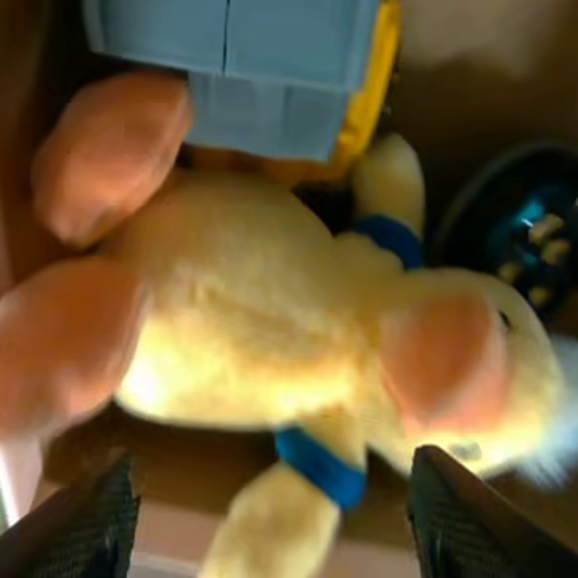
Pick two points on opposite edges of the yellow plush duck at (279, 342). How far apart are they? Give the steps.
True size ~ 11.0 cm
Endpoints: (34, 185), (484, 474)
Apparent size = sqrt((484 - 34)**2 + (474 - 185)**2) = 535 px
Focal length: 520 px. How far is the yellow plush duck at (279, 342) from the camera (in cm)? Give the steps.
Distance from the camera = focal length * true size / apparent size = 520 * 11.0 / 535 = 10.7 cm
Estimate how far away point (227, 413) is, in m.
0.115
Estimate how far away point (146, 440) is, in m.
0.132
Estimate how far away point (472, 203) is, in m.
0.138
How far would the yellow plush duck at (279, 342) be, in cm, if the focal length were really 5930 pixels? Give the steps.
Distance from the camera = focal length * true size / apparent size = 5930 * 11.0 / 535 = 121.9 cm
